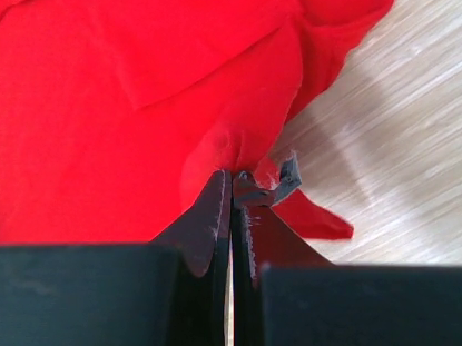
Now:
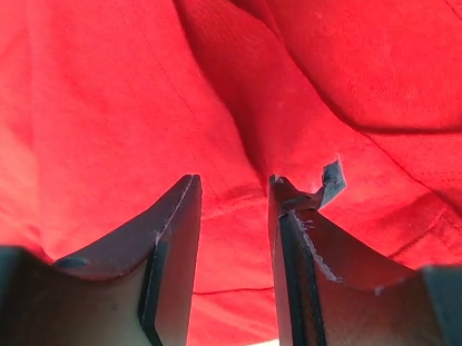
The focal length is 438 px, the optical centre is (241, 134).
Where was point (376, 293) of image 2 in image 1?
on the gripper
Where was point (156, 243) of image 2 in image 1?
on the gripper
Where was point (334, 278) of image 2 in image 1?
on the gripper
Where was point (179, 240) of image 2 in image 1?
on the gripper
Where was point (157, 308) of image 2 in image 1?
on the gripper
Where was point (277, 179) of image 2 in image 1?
on the gripper
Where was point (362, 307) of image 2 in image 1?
on the gripper
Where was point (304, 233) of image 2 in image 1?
on the gripper
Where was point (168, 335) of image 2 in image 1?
on the gripper
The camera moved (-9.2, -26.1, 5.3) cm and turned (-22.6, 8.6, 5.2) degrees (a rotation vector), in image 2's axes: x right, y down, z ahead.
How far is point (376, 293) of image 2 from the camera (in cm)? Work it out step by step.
Same point in image 1: it moves with the camera, so can't triangulate
Estimated depth ≈ 4.4 cm
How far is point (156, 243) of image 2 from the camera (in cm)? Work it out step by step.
Same point in image 1: it moves with the camera, so can't triangulate
Estimated depth ≈ 8.7 cm
